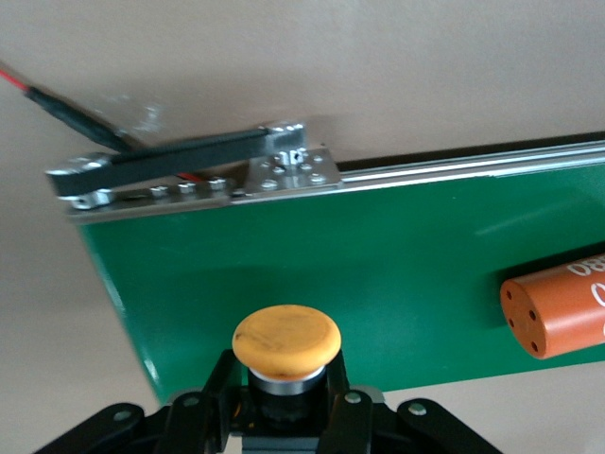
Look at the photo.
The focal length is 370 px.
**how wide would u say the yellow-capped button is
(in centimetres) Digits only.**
3.9

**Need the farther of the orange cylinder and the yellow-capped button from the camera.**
orange cylinder

